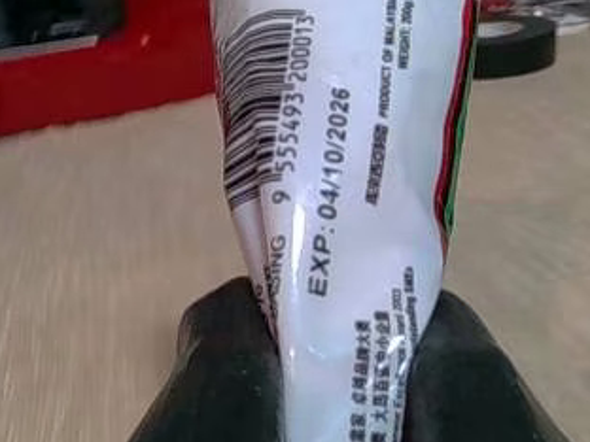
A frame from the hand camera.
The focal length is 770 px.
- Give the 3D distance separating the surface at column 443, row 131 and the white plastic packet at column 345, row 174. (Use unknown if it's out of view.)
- 1.5 centimetres
